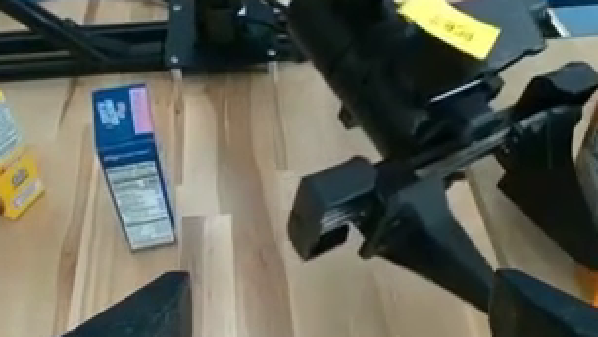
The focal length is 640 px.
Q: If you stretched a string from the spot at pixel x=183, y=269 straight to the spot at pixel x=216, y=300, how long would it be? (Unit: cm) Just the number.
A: 4.3
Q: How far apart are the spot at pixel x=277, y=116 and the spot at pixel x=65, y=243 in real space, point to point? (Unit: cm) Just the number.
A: 24.5
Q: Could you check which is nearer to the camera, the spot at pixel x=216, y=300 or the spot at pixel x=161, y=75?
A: spot at pixel x=216, y=300
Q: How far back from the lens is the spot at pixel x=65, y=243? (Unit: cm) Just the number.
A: 54.6
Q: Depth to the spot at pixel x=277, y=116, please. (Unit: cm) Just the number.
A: 66.2
